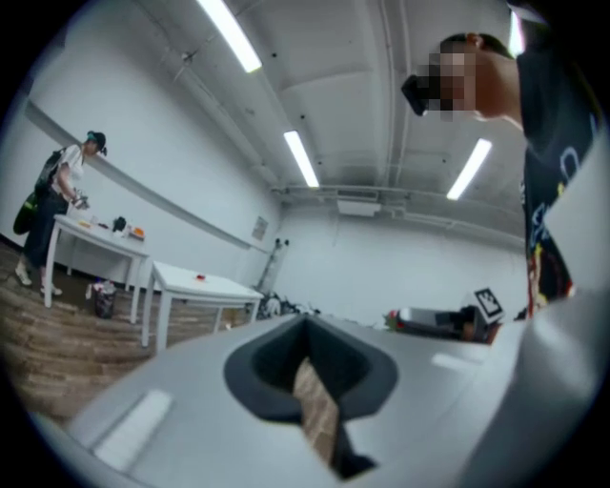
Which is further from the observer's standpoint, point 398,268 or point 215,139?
point 398,268

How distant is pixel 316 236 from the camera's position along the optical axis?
3915 mm

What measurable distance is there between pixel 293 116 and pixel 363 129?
119.8cm

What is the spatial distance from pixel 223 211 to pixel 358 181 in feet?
10.251

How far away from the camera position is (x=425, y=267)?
109.36 inches

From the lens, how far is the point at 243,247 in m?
3.374

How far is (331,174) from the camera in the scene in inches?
127.91

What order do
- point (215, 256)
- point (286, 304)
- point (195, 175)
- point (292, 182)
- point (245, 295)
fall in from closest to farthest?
point (245, 295) < point (195, 175) < point (215, 256) < point (286, 304) < point (292, 182)

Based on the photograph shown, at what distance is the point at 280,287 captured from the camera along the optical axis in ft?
12.330

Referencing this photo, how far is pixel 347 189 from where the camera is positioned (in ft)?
9.834

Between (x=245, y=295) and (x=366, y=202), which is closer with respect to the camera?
(x=245, y=295)

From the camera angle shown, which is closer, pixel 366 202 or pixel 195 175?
pixel 195 175

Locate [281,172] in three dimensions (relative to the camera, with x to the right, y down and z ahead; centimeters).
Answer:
(-61.2, -181.3, 335.9)

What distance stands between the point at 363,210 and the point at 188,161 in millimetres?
3657

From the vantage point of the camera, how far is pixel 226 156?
93.57 inches

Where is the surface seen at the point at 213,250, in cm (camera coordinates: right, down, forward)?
(-188.2, 12.7, 264.4)

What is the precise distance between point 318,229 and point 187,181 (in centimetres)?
318.9

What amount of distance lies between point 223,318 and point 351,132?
383.8 centimetres

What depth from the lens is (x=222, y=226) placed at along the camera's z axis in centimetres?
267.3

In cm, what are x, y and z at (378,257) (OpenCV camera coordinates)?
(174.7, 33.3, 322.1)

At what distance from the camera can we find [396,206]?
2.956m

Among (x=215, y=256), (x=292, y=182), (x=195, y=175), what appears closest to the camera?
(x=195, y=175)

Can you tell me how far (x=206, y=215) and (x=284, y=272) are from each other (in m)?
2.378
